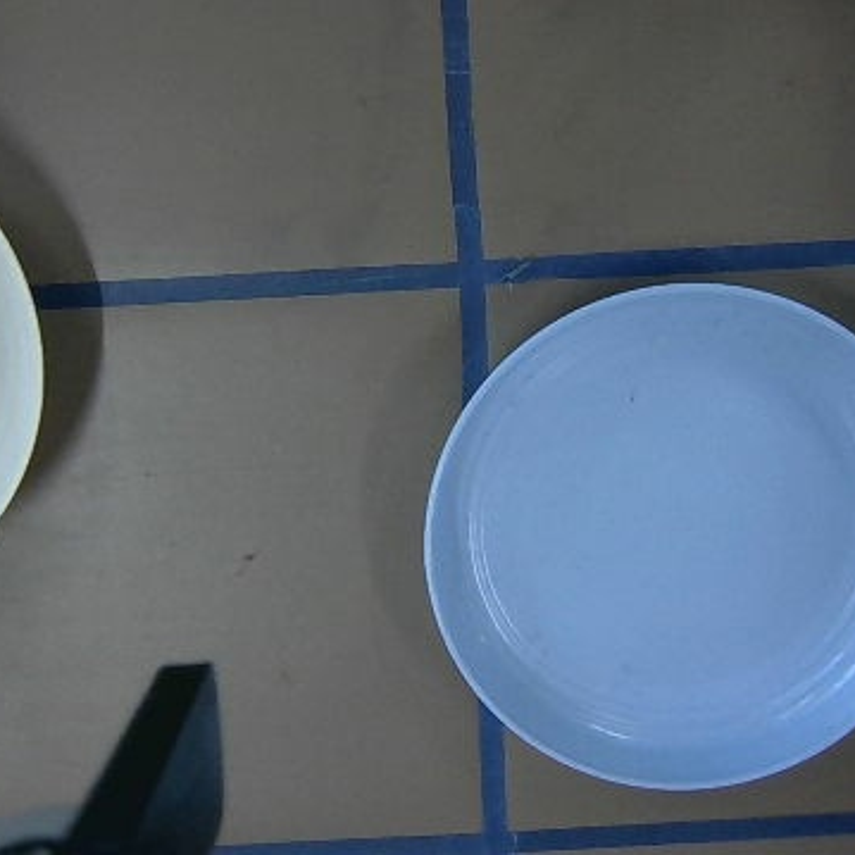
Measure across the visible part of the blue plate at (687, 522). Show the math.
Actual size ≈ 20.2 cm
Opposite edges: (538, 749), (835, 322)
Apparent size = √((835 - 538)² + (749 - 322)²) = 520 px
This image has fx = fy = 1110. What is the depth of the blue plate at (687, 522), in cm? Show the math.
Distance from the camera = focal length · actual size / apparent size = 1110 · 20.2 / 520 = 43.1 cm
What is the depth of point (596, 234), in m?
0.43
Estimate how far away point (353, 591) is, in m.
0.45
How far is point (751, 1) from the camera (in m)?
0.42
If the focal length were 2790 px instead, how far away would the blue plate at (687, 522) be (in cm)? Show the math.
Distance from the camera = focal length · actual size / apparent size = 2790 · 20.2 / 520 = 108.4 cm
